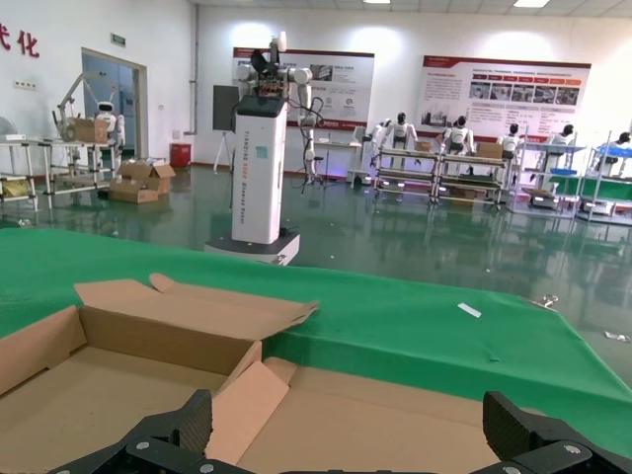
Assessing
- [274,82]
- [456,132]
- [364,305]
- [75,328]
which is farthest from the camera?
[456,132]

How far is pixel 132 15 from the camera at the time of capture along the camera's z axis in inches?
224.70

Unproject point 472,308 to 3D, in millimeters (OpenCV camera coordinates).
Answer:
(267, 120, 667)

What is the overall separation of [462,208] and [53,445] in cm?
570.2

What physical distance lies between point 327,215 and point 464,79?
3412 mm

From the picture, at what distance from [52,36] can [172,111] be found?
6.852ft

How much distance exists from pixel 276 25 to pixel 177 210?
3.88 meters

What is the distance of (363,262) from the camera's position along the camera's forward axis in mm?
3259

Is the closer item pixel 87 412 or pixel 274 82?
pixel 87 412

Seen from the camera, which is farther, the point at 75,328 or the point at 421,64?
the point at 421,64

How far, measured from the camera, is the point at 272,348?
0.51 metres

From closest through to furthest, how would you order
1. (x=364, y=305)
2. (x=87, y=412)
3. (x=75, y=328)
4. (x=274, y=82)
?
(x=87, y=412) < (x=75, y=328) < (x=364, y=305) < (x=274, y=82)

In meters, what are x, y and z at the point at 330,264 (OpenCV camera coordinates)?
(0.099, 0.202, 3.156)

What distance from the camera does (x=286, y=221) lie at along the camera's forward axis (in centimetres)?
430.8

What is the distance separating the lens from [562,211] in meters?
5.58

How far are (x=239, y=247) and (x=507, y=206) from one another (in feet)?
15.27

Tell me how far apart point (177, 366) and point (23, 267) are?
1.547 feet

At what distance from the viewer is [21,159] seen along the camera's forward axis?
4349 millimetres

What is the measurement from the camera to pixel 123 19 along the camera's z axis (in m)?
5.58

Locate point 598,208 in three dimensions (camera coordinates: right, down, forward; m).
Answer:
(3.895, -0.423, 5.309)

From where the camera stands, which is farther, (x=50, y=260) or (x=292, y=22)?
(x=292, y=22)

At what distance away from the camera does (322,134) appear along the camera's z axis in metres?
6.57

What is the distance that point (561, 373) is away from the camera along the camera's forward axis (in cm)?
48.7
